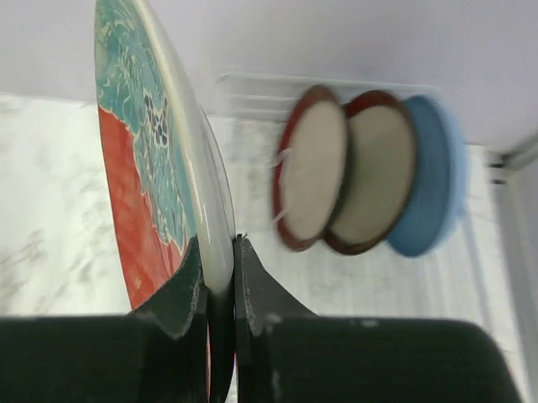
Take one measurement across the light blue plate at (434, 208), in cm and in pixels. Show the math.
Real size ≈ 16.4 cm
Opposite edges: (421, 254), (440, 103)
Size in the image = sqrt((440 - 421)^2 + (254 - 103)^2) = 152 px
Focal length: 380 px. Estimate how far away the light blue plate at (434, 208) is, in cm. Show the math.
Depth = focal length * real size / size in the image = 380 * 16.4 / 152 = 41.0 cm
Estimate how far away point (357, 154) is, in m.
0.48
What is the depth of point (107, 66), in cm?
22.3
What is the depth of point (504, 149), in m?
0.62
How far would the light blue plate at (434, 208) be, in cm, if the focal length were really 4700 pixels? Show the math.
Depth = focal length * real size / size in the image = 4700 * 16.4 / 152 = 507.1 cm
